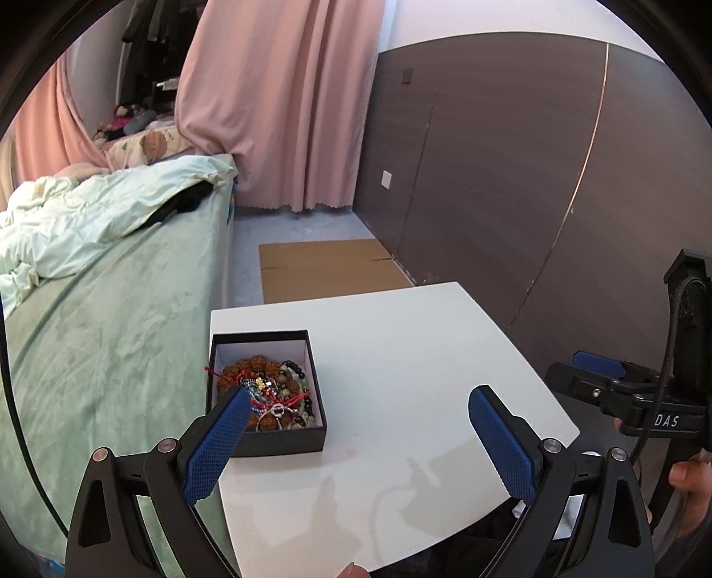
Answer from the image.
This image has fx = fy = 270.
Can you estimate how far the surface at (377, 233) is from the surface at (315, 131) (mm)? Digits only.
725
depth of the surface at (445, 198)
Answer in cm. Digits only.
99.2
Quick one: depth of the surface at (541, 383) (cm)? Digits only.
33.8
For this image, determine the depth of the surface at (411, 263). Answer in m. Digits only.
1.287
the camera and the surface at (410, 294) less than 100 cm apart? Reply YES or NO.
YES
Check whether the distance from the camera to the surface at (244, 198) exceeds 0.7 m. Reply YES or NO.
YES
